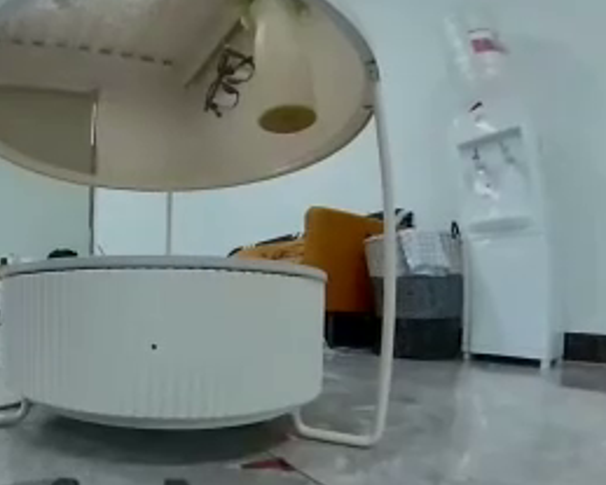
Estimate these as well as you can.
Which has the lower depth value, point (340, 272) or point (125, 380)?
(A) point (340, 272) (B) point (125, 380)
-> B
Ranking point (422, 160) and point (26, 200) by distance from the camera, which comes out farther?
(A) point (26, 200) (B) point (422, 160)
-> A
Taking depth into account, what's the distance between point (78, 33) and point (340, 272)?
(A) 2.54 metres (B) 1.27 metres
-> B
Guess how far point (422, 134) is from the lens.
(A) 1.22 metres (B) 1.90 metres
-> B
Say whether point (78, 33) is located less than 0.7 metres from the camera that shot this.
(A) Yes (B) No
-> A
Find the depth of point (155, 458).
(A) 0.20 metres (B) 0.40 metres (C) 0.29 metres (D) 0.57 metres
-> C
